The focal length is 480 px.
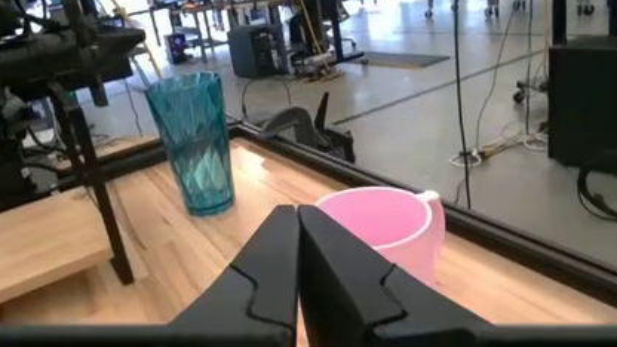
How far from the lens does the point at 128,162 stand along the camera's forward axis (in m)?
0.764

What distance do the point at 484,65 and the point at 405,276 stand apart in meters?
4.541

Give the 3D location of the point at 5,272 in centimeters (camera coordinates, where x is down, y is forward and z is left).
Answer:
(9.2, 41.8, 28.0)

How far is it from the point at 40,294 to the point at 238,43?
15.890 feet

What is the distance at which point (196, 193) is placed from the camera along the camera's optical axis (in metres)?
0.565

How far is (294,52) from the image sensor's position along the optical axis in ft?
16.278

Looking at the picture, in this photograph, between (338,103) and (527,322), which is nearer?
(527,322)

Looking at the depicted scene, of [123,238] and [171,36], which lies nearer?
[123,238]

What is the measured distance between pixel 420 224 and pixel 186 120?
11.65 inches

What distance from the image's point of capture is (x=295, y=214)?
0.330 ft

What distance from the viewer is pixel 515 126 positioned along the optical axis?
9.910 ft

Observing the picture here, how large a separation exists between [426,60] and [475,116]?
4.709 ft

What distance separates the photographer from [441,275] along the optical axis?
16.72 inches

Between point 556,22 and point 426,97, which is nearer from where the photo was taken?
point 556,22

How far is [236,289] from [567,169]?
2705 millimetres

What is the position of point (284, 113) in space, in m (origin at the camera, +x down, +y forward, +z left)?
(-0.100, 0.791, 0.042)

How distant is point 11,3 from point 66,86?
12.5 centimetres

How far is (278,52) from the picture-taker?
5.007m

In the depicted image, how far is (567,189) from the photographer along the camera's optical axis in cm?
228.5

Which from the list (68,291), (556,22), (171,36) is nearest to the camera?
(68,291)

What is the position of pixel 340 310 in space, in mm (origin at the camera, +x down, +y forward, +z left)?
(20, 73, -4)

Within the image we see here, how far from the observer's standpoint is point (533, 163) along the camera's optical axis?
256.2 cm

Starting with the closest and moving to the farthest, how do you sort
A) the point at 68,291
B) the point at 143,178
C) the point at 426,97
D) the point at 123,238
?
1. the point at 68,291
2. the point at 123,238
3. the point at 143,178
4. the point at 426,97
